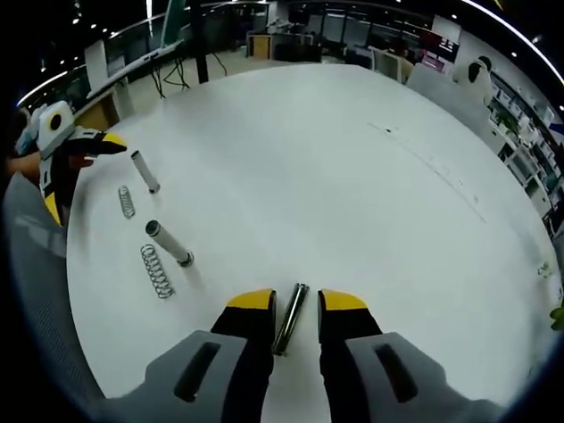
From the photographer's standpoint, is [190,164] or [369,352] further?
[190,164]

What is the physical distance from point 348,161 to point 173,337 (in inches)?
10.64

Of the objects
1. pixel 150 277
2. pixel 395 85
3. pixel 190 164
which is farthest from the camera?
pixel 395 85

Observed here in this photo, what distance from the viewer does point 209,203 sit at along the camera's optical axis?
0.607 ft

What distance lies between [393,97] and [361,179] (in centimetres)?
47.1

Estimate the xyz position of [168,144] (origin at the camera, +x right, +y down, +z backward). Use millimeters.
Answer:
(-185, -108, -253)

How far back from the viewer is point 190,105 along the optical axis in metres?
0.342

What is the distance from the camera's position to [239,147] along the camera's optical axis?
9.45 inches

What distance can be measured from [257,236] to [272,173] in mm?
81

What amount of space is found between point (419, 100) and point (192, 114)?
79.2 centimetres

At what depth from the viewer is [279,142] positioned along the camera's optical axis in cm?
24.8

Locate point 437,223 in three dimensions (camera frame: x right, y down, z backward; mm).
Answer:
(191, 16, -175)

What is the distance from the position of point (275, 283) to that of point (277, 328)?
0.120ft

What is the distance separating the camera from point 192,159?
8.94 inches

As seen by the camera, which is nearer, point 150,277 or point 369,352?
point 369,352

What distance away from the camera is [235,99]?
1.134ft

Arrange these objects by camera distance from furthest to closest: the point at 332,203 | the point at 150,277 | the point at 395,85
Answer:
the point at 395,85
the point at 332,203
the point at 150,277

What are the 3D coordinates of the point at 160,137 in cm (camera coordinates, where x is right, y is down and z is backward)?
(-21.7, -12.9, -26.7)

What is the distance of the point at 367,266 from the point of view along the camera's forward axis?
0.490ft

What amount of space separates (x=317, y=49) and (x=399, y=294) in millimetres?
5238

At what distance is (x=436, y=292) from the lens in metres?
0.128

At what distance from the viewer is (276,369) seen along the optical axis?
0.333ft

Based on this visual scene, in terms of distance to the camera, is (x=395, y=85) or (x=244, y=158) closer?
(x=244, y=158)
